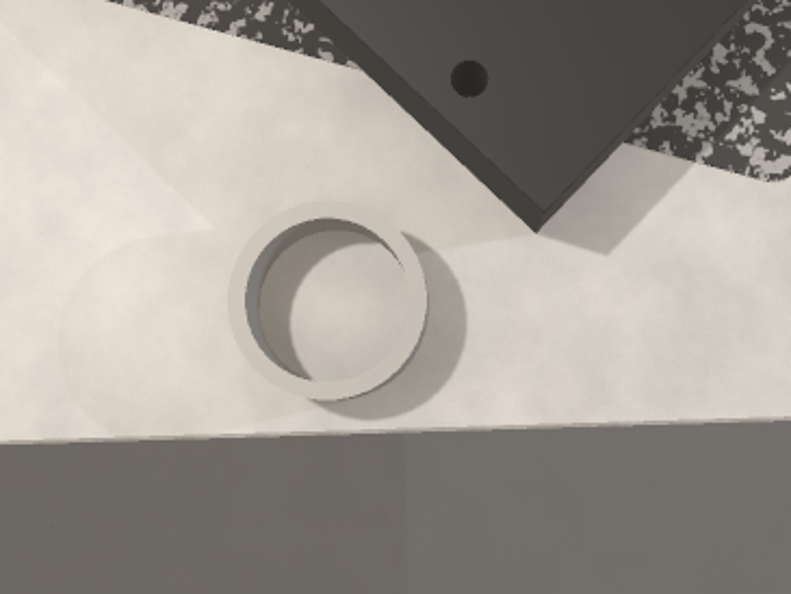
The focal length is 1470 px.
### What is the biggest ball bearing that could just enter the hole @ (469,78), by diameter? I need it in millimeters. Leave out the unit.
17

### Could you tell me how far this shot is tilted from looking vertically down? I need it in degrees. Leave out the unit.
5

